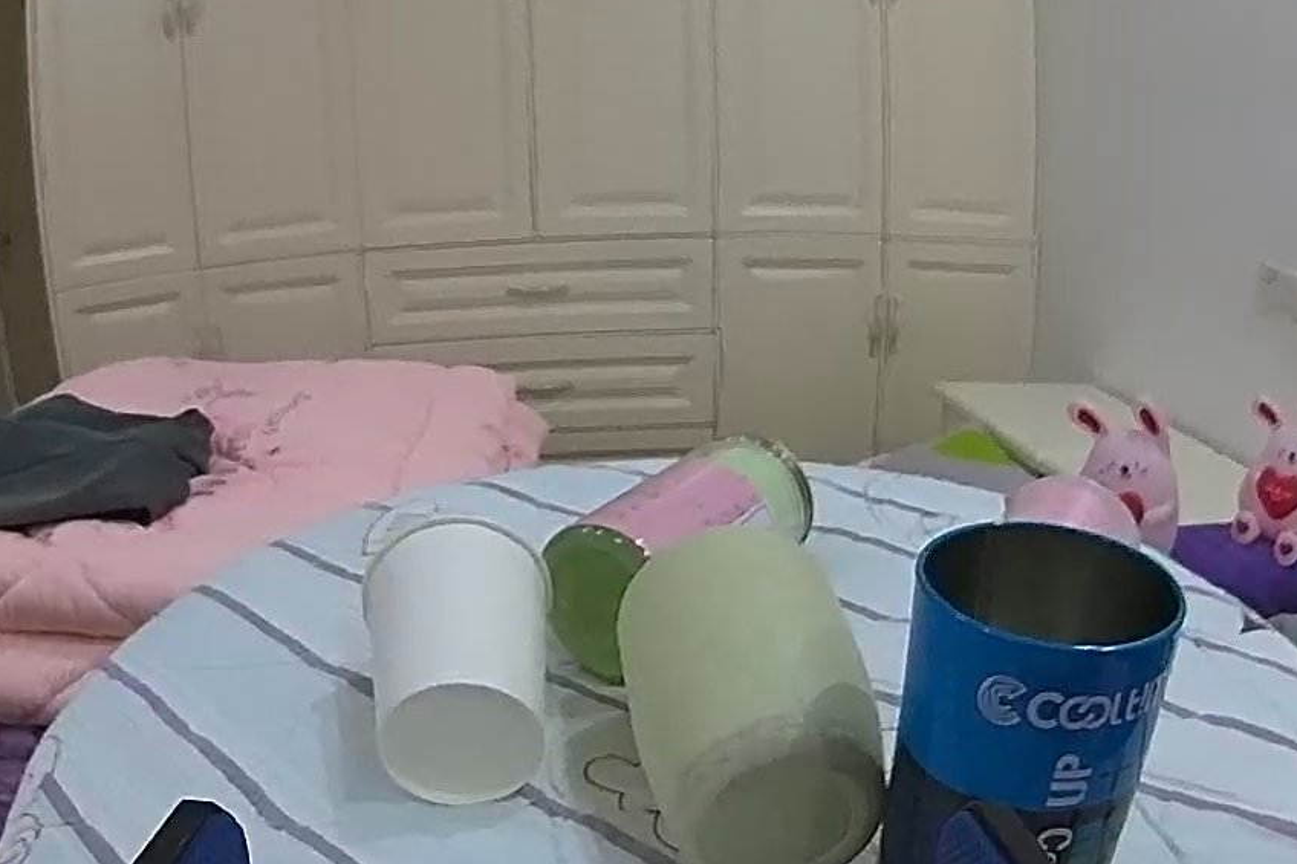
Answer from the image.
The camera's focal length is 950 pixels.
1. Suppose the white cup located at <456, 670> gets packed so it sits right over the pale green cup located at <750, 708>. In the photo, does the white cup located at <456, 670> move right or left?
Right
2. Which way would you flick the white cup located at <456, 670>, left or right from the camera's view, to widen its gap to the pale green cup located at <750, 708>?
Left
